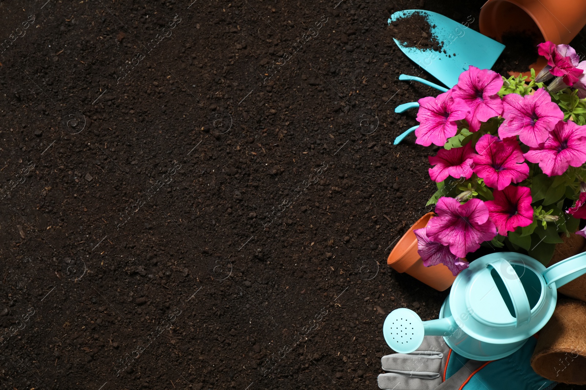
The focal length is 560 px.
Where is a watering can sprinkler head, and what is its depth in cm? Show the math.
Location: (412, 330)
Edges: (382, 332), (455, 326)
Size in the image = sqrt((455 - 382)**2 + (332 - 326)**2) = 73 px
True size ~ 8.7 cm
Distance = focal length * true size / size in the image = 560 * 8.7 / 73 = 66.7 cm
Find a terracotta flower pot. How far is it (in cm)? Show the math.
Location: (415, 261)
Edges: (401, 237), (442, 290)
Size in the image = sqrt((442 - 401)**2 + (290 - 237)**2) = 67 px
True size ~ 9.9 cm
Distance = focal length * true size / size in the image = 560 * 9.9 / 67 = 82.7 cm
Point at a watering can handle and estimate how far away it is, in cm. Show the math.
Location: (514, 290)
Edges: (499, 258), (528, 320)
Size in the image = sqrt((528 - 499)**2 + (320 - 258)**2) = 68 px
True size ~ 7.5 cm
Distance = focal length * true size / size in the image = 560 * 7.5 / 68 = 61.8 cm
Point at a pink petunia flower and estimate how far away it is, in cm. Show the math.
Location: (460, 225)
Edges: (427, 223), (496, 228)
Size in the image = sqrt((496 - 427)**2 + (228 - 223)**2) = 69 px
True size ~ 7.1 cm
Distance = focal length * true size / size in the image = 560 * 7.1 / 69 = 57.6 cm
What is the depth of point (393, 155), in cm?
88.3
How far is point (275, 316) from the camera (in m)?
0.871
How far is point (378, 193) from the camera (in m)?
0.881
